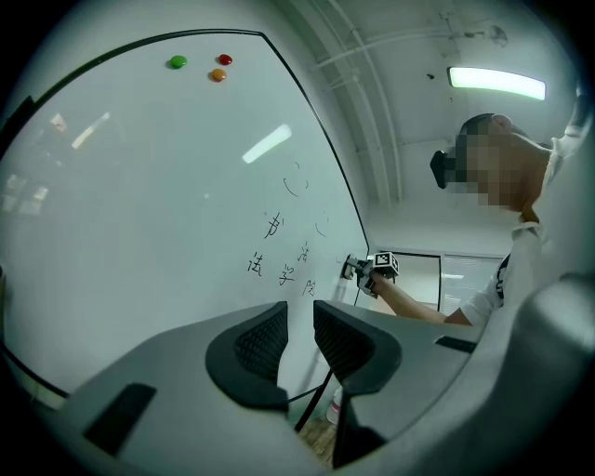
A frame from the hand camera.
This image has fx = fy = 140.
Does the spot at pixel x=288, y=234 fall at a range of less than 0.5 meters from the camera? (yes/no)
yes
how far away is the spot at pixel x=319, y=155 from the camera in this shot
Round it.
It's about 0.41 meters away.
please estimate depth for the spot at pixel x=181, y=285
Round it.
It's 0.16 meters away.
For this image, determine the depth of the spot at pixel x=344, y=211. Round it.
About 0.57 meters.
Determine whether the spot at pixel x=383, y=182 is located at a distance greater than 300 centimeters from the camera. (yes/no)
no
